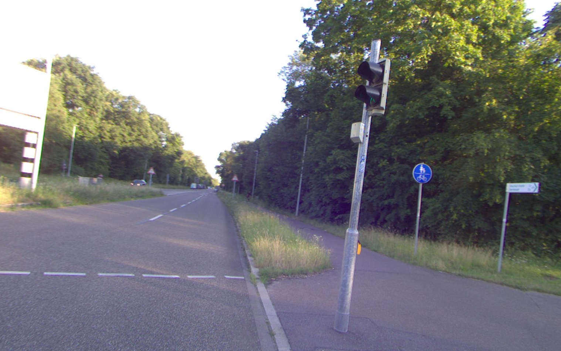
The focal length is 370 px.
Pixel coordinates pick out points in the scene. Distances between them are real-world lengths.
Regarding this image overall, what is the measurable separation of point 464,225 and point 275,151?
21.0 m

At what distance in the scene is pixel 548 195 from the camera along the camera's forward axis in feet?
45.9

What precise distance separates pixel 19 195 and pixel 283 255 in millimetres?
9832

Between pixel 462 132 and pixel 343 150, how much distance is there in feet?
28.5

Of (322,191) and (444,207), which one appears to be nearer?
(444,207)

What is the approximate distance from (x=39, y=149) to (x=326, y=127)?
58.7 ft

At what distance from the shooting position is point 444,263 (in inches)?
413

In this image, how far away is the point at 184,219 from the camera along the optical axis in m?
17.0

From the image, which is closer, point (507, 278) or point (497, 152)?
point (507, 278)

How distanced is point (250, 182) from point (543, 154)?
55.9m

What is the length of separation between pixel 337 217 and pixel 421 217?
5996 mm

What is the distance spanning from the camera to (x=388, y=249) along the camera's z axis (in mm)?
12315

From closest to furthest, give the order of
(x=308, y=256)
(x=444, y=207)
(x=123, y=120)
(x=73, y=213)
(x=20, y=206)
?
(x=308, y=256), (x=20, y=206), (x=73, y=213), (x=444, y=207), (x=123, y=120)

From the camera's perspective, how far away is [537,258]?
48.1ft

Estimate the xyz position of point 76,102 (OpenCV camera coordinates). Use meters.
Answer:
(-35.34, -12.14, 63.53)

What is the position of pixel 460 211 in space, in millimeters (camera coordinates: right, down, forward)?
(7749, 1510, 15777)

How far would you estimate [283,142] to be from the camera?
34.6 meters

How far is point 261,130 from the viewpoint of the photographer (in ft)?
224

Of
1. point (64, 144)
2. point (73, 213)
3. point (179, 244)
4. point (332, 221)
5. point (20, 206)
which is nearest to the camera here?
point (179, 244)

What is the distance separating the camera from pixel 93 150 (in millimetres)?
65208

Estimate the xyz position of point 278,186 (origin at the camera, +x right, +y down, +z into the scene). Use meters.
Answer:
(-0.20, 1.14, 37.67)

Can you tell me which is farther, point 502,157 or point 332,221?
point 332,221

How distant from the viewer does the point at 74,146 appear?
6357 cm
